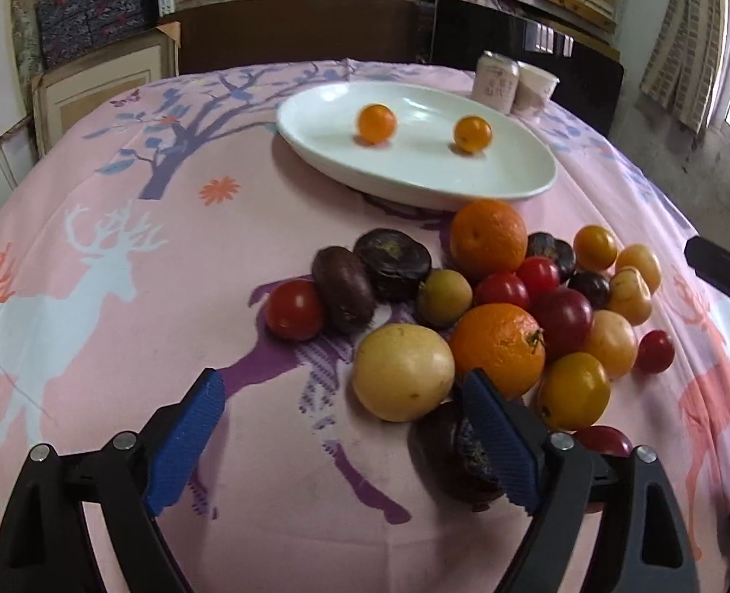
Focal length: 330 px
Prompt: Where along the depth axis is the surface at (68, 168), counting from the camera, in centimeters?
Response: 22.9 centimeters.

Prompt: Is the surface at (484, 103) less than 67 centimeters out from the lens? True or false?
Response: True.

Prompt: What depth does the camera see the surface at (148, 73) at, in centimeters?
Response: 73.6 centimeters.

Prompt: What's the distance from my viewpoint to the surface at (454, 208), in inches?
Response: 7.9 inches.

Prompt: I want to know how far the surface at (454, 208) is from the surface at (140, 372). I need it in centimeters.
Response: 20.2 centimeters.

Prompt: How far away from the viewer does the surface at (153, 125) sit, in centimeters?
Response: 30.2 centimeters.

